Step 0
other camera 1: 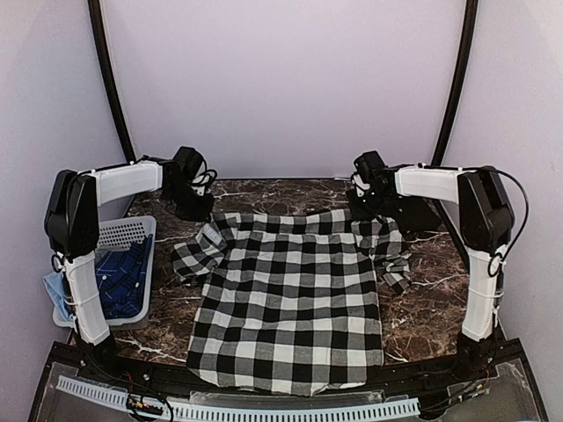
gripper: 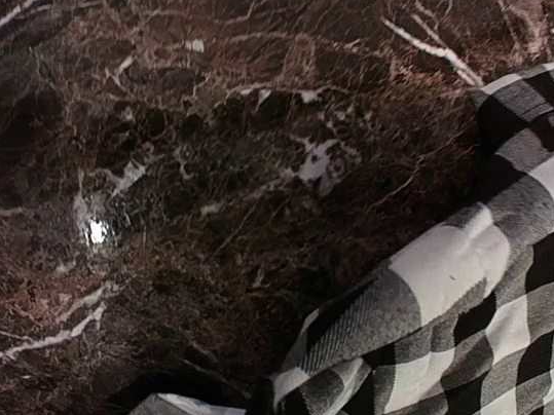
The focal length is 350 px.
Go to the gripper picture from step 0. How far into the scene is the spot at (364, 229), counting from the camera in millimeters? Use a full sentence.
The spot at (364, 229) is at a depth of 175 mm.

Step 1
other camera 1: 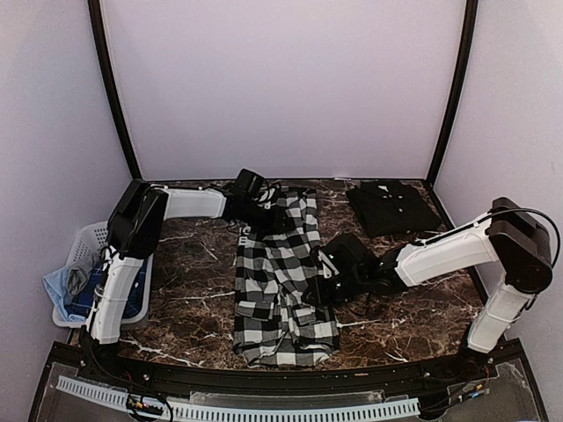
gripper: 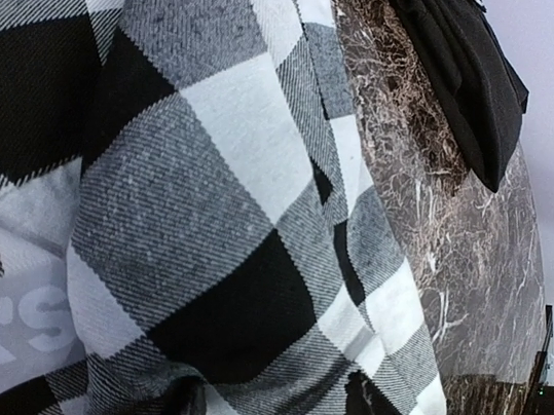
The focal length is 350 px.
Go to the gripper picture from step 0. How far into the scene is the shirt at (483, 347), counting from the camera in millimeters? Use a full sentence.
The shirt at (483, 347) lies at roughly 169 mm from the camera.

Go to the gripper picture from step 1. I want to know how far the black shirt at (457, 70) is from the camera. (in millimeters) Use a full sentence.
The photo places the black shirt at (457, 70) at a depth of 222 mm.

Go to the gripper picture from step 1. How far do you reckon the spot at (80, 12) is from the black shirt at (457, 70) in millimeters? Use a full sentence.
The direct distance between the spot at (80, 12) and the black shirt at (457, 70) works out to 241 mm.

